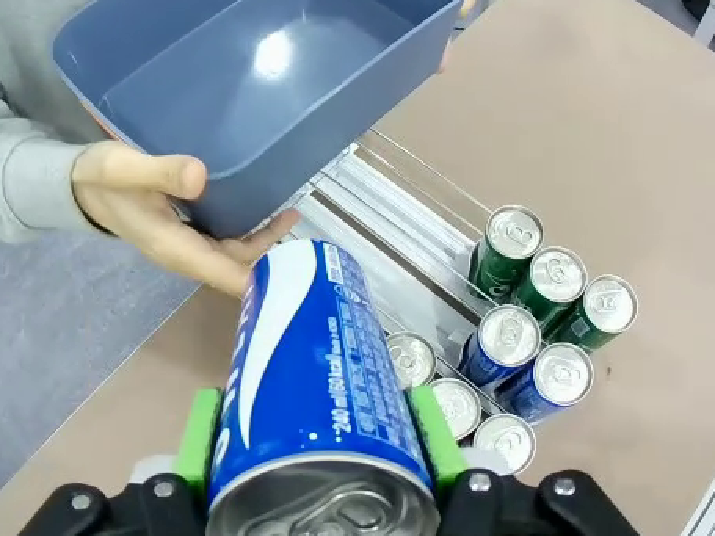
> How far back is the point at <30, 447> relative to the point at <541, 452>, as seen by the camera (cm)? Number only.
85.1
> How far back is the point at <102, 486> relative to the point at <417, 492>, as seen by the camera (cm)? Number only.
43.4
> am i right that the point at <223, 115> is further from camera than the blue-and-white can @ <322, 400>
(yes/no)
yes
> Is the point at <235, 108> less than 20 centimeters from the camera? (yes/no)
no
> What's the depth of the point at <479, 406> in this frame (cm)? Number only.
44.1
